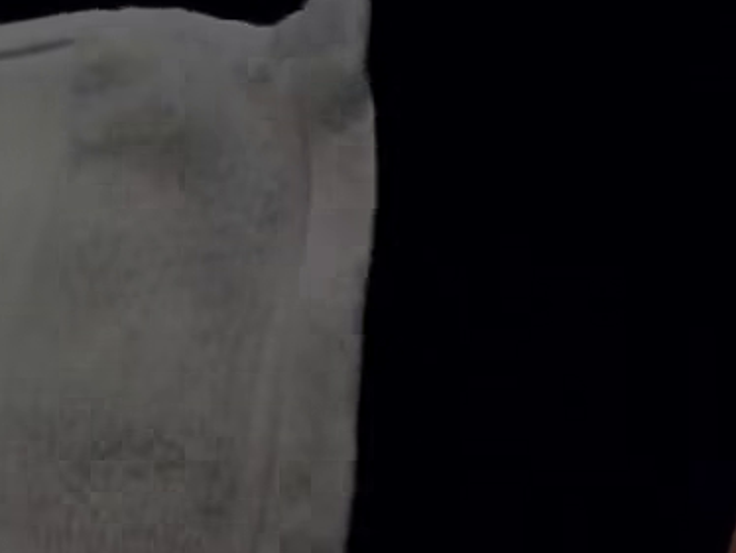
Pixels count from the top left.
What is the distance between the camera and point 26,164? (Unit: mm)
About 195 mm.
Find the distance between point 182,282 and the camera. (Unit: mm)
The camera is 184 mm from point 182,282.
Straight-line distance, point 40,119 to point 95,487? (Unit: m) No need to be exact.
Best guess: 0.07 m.
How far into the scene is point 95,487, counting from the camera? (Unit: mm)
The camera is 169 mm from point 95,487.
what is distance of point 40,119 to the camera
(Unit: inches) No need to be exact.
Roughly 8 in.
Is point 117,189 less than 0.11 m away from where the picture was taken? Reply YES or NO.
NO
